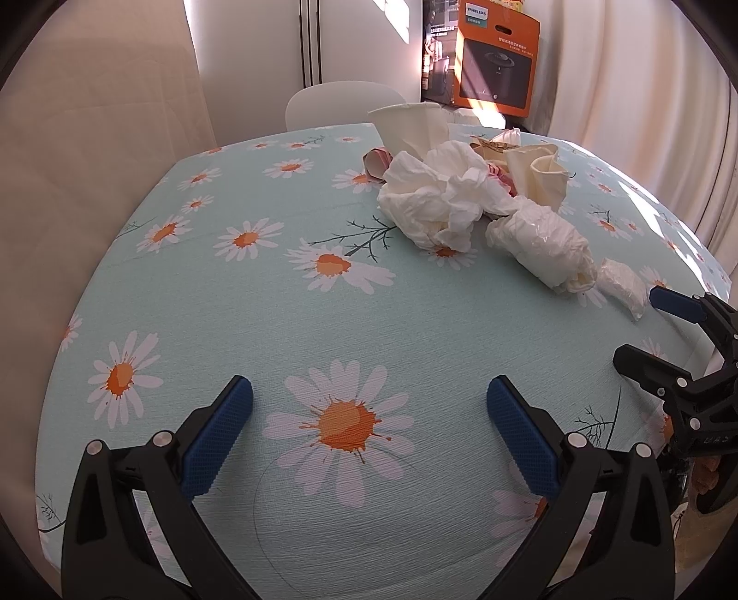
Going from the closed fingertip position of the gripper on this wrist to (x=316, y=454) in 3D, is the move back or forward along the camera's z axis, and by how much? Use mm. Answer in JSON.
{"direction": "back", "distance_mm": 34}

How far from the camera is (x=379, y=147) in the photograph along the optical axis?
347 mm

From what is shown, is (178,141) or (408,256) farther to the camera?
(178,141)

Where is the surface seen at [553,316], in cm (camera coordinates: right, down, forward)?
(11.0, 1.0, 14.3)

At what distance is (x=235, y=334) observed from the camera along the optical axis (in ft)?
0.447

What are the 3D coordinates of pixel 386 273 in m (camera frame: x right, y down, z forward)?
(0.011, -0.016, 0.167)

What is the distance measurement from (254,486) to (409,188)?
0.583 ft

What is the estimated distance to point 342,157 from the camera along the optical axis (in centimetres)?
31.4

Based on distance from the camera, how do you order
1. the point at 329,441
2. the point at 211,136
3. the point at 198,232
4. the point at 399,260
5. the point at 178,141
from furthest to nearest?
the point at 211,136, the point at 178,141, the point at 198,232, the point at 399,260, the point at 329,441

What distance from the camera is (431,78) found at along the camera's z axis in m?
0.939

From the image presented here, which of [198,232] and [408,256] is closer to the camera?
[408,256]

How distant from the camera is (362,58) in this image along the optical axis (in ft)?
2.847

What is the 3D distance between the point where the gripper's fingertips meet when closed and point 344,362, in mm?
13

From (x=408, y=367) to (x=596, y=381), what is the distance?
106 mm

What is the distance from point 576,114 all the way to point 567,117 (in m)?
0.060

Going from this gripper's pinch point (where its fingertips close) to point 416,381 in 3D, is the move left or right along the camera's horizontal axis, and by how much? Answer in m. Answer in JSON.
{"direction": "right", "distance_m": 0.021}

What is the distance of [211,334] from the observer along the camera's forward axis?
0.444 ft

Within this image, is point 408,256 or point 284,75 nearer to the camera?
point 408,256

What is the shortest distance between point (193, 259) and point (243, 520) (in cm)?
17.6

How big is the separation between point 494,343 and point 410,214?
0.088 metres

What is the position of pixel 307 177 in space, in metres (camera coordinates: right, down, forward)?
(-0.063, -0.126, 0.270)

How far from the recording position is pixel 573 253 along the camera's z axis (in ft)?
0.425

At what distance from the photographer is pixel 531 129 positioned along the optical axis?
41.04 inches

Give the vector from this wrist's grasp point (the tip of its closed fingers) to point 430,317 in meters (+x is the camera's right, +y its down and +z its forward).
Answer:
(0.032, -0.026, 0.014)

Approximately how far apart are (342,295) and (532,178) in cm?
14.6

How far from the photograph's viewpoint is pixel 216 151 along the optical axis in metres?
0.396

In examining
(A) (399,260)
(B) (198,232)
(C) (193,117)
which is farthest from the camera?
(C) (193,117)
